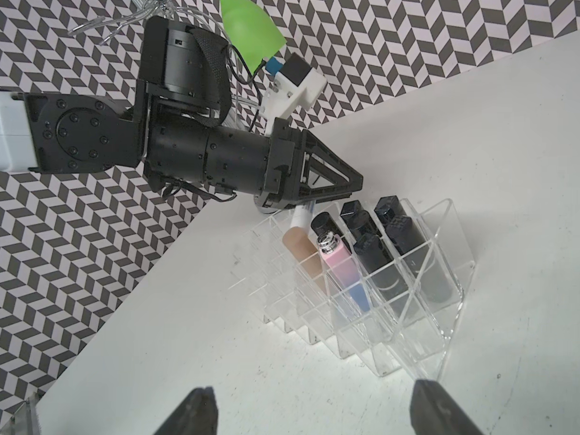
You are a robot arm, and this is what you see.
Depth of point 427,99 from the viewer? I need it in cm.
49.4 centimeters
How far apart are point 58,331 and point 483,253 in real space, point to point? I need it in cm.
75.4 centimeters
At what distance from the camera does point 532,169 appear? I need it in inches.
11.2 inches
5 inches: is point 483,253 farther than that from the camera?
yes
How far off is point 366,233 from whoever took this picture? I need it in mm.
237 millimeters
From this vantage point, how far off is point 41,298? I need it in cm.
62.3 centimeters
